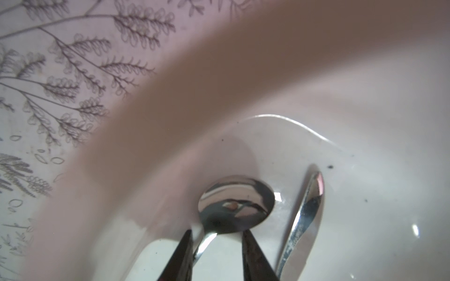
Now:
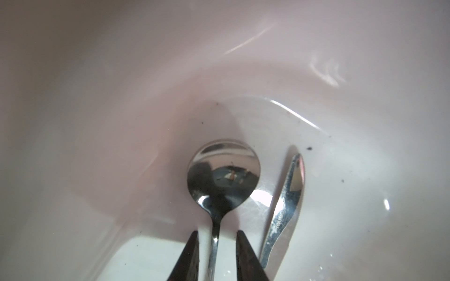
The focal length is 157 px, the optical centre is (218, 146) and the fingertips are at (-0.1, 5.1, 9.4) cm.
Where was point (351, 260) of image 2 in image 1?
out of view
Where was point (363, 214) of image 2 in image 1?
[389, 236]
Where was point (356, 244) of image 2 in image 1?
[382, 267]
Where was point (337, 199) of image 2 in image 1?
[361, 219]
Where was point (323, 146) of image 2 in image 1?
[345, 165]
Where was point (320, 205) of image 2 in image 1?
[340, 222]
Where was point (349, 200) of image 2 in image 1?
[374, 221]
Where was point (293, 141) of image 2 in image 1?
[314, 160]
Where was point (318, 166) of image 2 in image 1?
[339, 184]
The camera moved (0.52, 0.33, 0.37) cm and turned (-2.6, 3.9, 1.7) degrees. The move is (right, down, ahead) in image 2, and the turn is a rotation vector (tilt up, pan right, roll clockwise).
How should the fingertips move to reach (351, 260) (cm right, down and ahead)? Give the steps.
Same point in image 1: out of view, so can't triangulate
Estimated depth ~ 11.1 cm
Right of the camera ~ 9.5 cm
Down from the camera ~ 7.5 cm
From the fingertips = (right, down, depth) - fingertips = (9.5, 7.5, 11.1) - (-0.1, 5.1, 9.4) = (9.6, 2.4, 1.7) cm
Between the fingers? no
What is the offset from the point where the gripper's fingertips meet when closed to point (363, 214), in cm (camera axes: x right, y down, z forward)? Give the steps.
Same point in image 1: (389, 236)
Lens distortion: small
With the camera's turn undone = (389, 236) rotated by (2.6, -3.9, -1.7) degrees = (366, 217)
Parallax in x = 366 - 363 = 3 px, too small to triangulate
Estimated depth ~ 9.8 cm
Right of the camera ~ 9.0 cm
Down from the camera ~ 3.9 cm
From the fingertips = (right, down, depth) - fingertips = (9.0, 3.9, 9.8) - (-0.1, 5.1, 9.4) = (9.1, -1.2, 0.4) cm
Between the fingers? no
